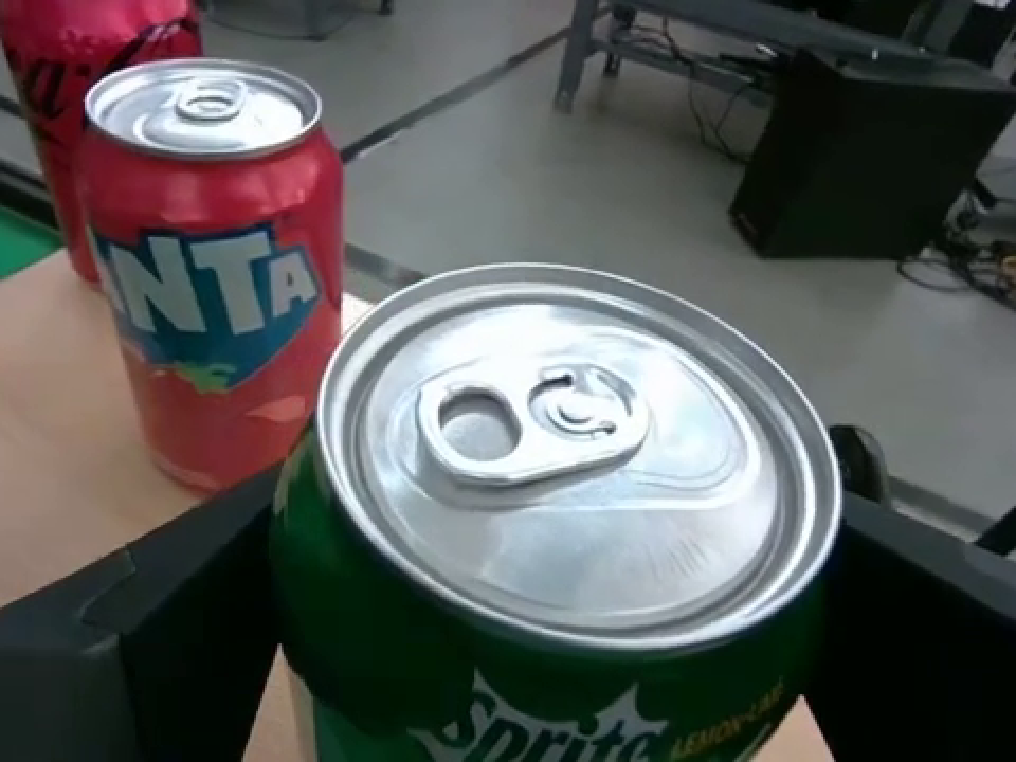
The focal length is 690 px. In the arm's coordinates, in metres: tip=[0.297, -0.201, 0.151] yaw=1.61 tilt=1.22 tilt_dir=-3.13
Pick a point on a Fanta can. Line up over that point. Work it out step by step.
Fanta can: pixel (210, 267)
Spot straight below the gripper: (536, 494)
Offset right in the picture: about -0.070 m
Offset up in the picture: about 0.067 m
Picture right, in the arm's axes = (cos(yaw), sin(yaw)) = (cos(1.61), sin(1.61)) = (-0.039, 0.999)
Picture up, in the arm's axes = (-sin(yaw), cos(yaw)) = (-0.999, -0.039)
Move = offset right * picture right + offset up * picture up = -0.070 * (-0.039, 0.999) + 0.067 * (-0.999, -0.039) = (-0.064, -0.073) m
Target = tip + move = (0.297, -0.201) + (-0.064, -0.073) = (0.233, -0.274) m
Distance to move = sqrt((-0.064)^2 + (-0.073)^2) = 0.097 m
Lined up before moving (within 0.02 m)? 0.097 >= 0.02, so no
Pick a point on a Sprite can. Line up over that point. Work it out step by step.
Sprite can: pixel (561, 528)
Spot straight below the gripper: (536, 494)
Offset right in the picture: about -0.004 m
Offset up in the picture: about -0.029 m
Picture right, in the arm's axes = (cos(yaw), sin(yaw)) = (cos(1.61), sin(1.61)) = (-0.039, 0.999)
Picture up, in the arm's axes = (-sin(yaw), cos(yaw)) = (-0.999, -0.039)
Move = offset right * picture right + offset up * picture up = -0.004 * (-0.039, 0.999) + (-0.029) * (-0.999, -0.039) = (0.029, -0.003) m
Target = tip + move = (0.297, -0.201) + (0.029, -0.003) = (0.326, -0.204) m
Distance to move = sqrt(0.029^2 + (-0.003)^2) = 0.029 m
Lined up before moving (within 0.02 m)? 0.029 >= 0.02, so no
